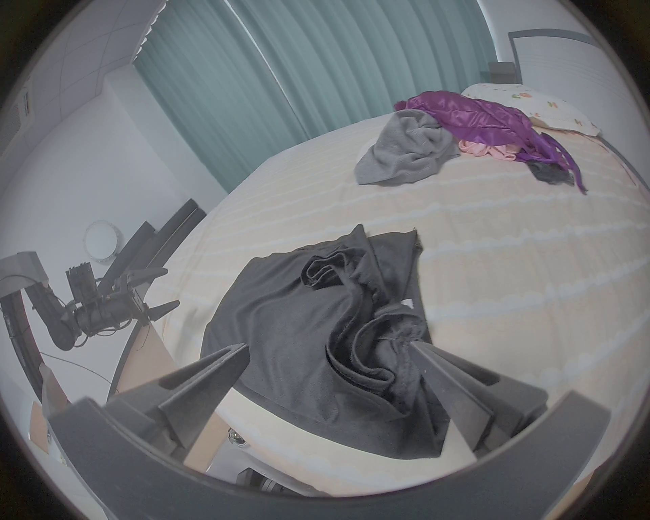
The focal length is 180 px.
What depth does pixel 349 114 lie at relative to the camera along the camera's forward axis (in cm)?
116.9

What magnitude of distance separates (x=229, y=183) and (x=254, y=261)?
98.10 inches

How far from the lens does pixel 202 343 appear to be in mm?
230

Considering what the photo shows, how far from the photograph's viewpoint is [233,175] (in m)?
2.066

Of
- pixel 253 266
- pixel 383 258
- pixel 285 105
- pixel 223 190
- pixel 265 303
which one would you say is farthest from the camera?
pixel 223 190

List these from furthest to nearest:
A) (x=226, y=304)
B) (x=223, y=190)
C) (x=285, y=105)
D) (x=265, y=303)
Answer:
1. (x=223, y=190)
2. (x=285, y=105)
3. (x=226, y=304)
4. (x=265, y=303)

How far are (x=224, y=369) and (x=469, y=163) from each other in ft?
1.531

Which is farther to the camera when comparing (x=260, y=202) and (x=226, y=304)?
(x=260, y=202)

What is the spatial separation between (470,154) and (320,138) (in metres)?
1.028

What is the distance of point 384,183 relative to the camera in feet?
1.068

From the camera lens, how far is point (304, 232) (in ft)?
1.106

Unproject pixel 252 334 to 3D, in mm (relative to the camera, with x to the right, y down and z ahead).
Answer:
(-93, 96, 208)

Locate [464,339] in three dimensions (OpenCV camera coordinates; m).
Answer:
(0.125, 0.071, 0.123)

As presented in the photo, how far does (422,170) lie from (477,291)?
0.790 ft

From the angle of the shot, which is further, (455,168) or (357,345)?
(455,168)

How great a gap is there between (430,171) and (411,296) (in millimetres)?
256

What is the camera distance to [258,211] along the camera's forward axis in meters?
0.536

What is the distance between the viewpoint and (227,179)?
2.151 m

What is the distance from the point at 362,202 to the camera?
317 millimetres

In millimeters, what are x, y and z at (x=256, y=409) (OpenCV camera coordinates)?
(-79, 171, 156)

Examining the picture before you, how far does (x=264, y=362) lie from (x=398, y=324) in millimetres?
151

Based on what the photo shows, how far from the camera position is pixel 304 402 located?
13.6 centimetres

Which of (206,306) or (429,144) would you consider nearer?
(429,144)
